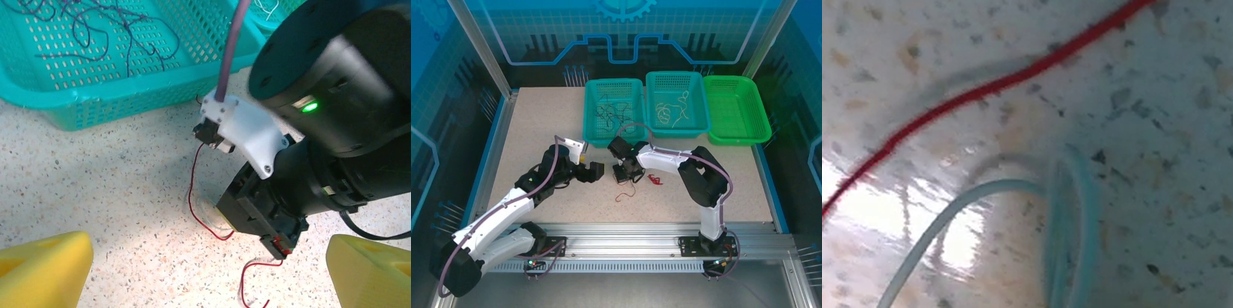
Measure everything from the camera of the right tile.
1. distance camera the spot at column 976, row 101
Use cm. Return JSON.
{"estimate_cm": 9.2}
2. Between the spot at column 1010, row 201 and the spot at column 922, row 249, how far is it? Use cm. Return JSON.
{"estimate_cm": 1.8}
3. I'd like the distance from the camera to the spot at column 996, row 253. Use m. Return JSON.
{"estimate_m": 0.099}
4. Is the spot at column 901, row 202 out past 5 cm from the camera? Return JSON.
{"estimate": true}
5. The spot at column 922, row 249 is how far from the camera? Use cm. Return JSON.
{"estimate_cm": 10.1}
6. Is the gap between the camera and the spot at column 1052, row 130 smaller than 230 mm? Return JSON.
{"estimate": true}
